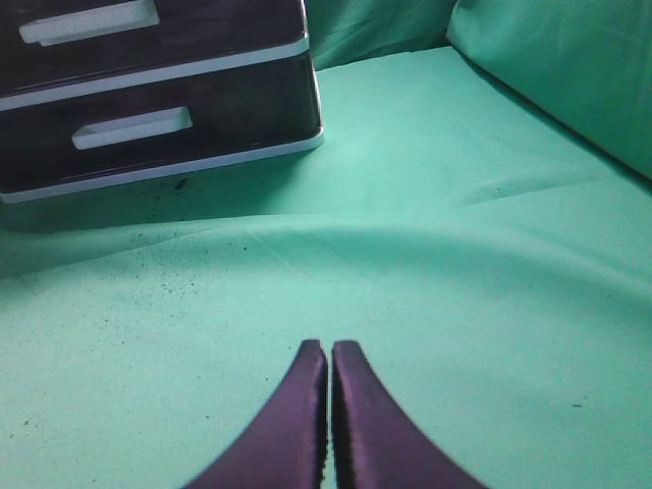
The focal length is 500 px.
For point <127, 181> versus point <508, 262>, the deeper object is point <127, 181>.
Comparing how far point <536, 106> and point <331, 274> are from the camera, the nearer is point <331, 274>.
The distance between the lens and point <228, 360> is 309 millimetres.
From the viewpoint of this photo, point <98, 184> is 504 millimetres away.
